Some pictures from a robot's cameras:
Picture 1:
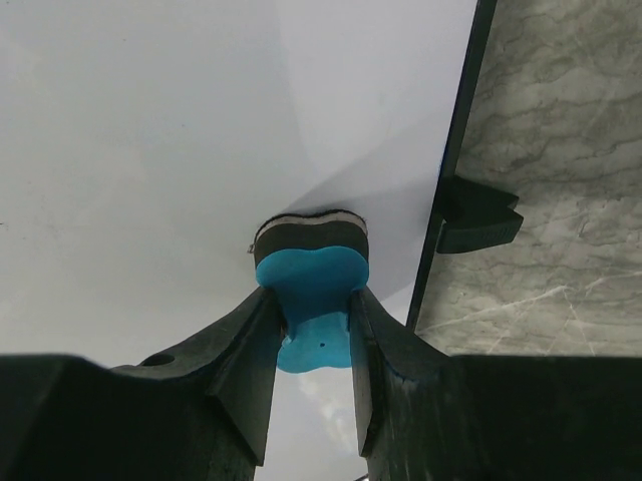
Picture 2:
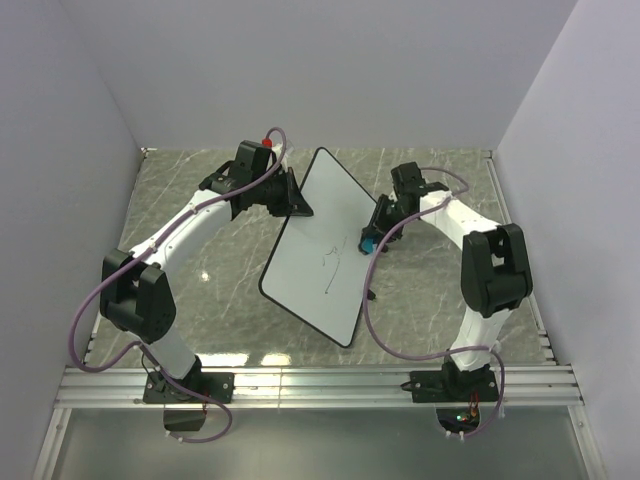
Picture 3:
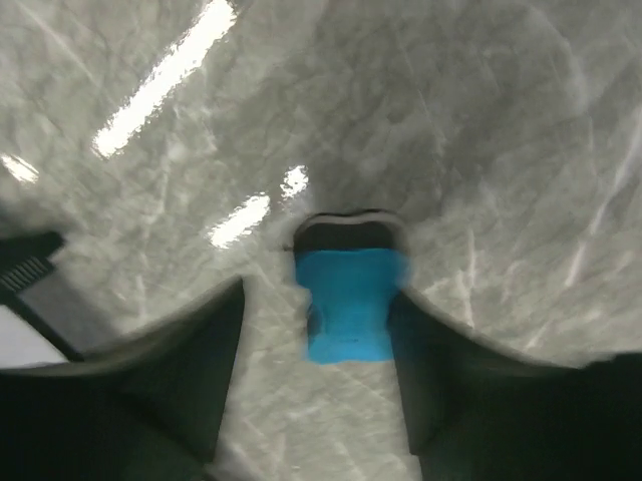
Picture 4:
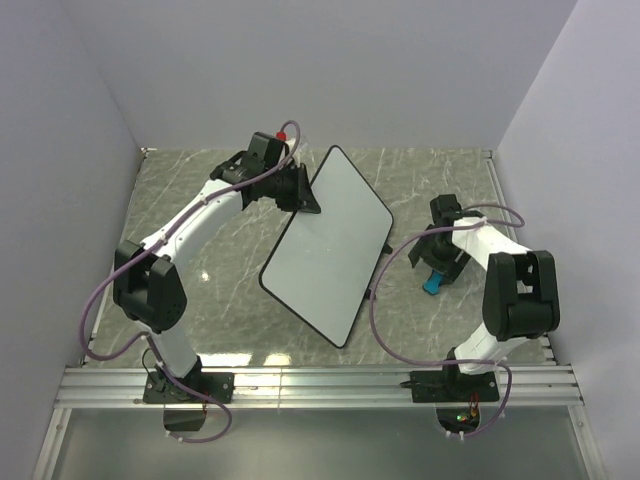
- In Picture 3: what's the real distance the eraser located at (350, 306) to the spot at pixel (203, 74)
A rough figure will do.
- My estimate is 9 cm.
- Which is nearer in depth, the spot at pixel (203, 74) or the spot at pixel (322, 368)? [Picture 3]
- Pretty sure it's the spot at pixel (203, 74).
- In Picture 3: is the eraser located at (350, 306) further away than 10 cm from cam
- Yes.
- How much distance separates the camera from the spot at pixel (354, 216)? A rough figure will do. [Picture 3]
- It's 16 cm away.
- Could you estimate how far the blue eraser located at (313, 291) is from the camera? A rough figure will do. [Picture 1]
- The camera is 13 cm from the blue eraser located at (313, 291).
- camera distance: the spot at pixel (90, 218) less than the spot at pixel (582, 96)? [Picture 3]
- No.
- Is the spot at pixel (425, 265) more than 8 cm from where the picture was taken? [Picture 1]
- Yes.
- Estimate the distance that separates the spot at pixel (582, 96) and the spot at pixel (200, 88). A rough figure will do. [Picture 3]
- 13 cm
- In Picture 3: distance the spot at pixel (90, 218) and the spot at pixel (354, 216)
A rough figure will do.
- ~11 cm
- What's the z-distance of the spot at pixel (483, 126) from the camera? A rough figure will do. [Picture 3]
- I'd say 13 cm.
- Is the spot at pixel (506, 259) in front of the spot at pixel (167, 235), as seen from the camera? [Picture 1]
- No.
